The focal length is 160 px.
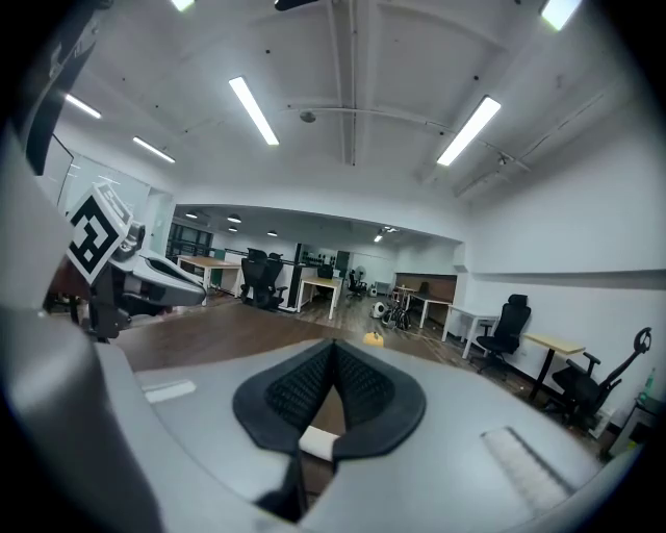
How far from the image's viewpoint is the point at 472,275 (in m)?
2.676

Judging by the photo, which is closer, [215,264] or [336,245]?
[215,264]

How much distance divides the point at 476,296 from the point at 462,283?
17.25 inches

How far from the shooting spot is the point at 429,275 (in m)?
4.523

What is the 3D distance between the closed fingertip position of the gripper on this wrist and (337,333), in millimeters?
800

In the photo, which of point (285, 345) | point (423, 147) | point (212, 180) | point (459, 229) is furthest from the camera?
point (212, 180)

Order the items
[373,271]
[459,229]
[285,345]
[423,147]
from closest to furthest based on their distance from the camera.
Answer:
[285,345] < [423,147] < [459,229] < [373,271]

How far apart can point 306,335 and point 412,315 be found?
4.522 m

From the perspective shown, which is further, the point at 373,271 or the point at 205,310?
the point at 373,271

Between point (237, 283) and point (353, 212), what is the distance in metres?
2.974

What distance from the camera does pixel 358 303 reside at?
5274 millimetres

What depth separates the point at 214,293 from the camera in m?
3.030

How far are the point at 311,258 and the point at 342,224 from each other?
1535 millimetres

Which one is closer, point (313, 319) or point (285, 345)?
point (285, 345)

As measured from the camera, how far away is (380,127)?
2067 millimetres

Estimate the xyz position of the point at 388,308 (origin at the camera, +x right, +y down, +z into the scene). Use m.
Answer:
(1.241, 1.110, 3.591)

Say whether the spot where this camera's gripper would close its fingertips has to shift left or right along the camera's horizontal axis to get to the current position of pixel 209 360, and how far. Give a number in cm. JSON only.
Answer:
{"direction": "left", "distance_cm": 38.9}

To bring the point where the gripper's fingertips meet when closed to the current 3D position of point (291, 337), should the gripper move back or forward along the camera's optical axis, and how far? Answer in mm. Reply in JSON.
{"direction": "forward", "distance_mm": 567}

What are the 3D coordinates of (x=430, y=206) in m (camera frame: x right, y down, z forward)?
(1.960, -1.177, 2.920)

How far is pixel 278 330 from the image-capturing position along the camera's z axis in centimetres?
72.0

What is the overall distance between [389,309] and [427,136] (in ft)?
11.548

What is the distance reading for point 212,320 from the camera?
0.617 meters

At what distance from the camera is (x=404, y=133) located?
2069 millimetres

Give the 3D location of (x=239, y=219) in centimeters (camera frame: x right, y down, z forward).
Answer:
(-340.0, -152.0, 488.1)

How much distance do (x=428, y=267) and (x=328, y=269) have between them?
3.122 metres

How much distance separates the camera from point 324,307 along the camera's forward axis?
159.88 inches

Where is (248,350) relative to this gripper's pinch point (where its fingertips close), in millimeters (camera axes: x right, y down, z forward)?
(-320, 271, 383)
